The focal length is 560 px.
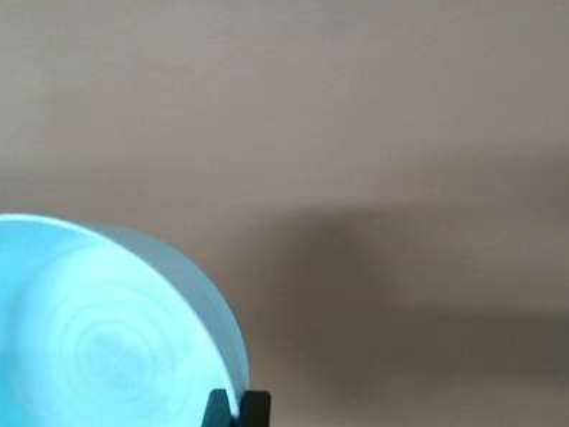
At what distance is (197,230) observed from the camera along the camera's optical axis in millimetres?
309

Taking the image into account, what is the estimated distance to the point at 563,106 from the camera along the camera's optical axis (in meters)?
0.244

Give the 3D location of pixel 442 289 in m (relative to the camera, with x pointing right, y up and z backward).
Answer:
(0.078, -0.038, -0.276)

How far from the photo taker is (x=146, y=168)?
0.310 metres

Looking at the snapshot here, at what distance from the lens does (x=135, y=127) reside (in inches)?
12.08

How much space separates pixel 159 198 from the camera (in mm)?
312

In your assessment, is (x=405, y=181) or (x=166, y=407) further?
(x=405, y=181)

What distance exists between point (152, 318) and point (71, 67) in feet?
0.624

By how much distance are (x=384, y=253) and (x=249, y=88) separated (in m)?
0.107

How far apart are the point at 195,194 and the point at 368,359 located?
0.422ft

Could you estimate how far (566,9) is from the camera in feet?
0.775

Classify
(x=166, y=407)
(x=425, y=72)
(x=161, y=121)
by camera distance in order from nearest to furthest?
(x=166, y=407), (x=425, y=72), (x=161, y=121)

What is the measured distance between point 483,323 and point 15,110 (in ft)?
0.939

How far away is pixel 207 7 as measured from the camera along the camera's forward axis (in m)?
0.281

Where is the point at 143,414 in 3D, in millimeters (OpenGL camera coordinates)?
(-48, -69, -189)

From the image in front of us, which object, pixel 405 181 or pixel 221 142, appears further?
pixel 221 142

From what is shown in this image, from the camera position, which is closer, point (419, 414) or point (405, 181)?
point (405, 181)

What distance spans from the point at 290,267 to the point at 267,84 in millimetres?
96

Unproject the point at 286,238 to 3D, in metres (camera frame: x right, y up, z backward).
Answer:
(0.001, -0.013, -0.295)

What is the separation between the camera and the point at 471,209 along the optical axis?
26.5 cm

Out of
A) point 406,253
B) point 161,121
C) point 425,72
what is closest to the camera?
point 425,72

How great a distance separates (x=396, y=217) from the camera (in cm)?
27.6

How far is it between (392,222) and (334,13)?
10.4cm
